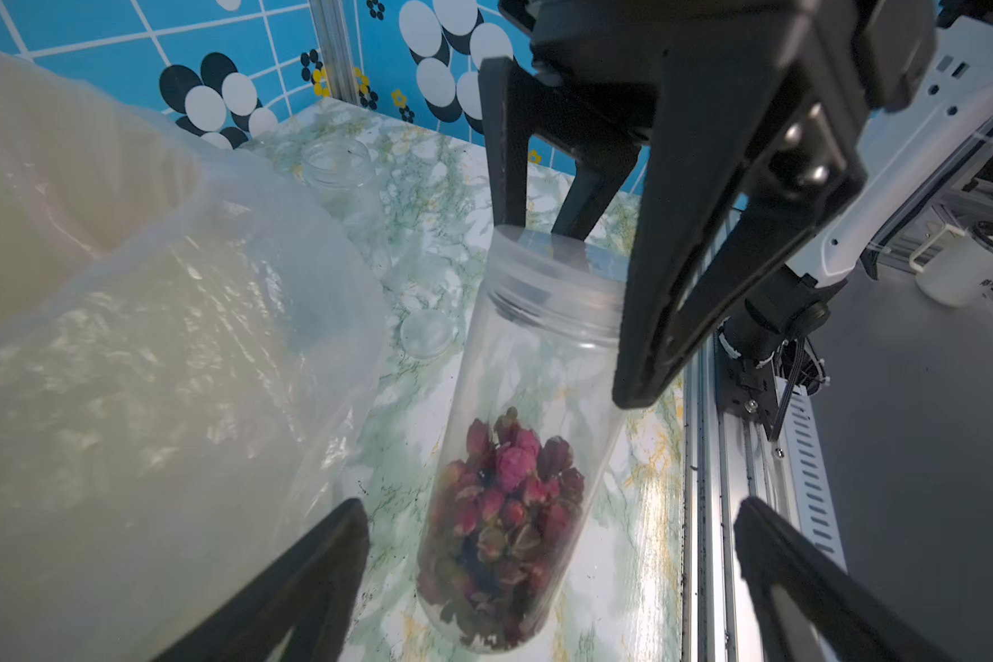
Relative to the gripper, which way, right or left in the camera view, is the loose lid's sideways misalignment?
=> Left.
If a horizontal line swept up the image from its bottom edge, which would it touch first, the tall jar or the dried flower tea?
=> The dried flower tea.
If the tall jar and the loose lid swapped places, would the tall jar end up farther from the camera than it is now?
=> Yes.
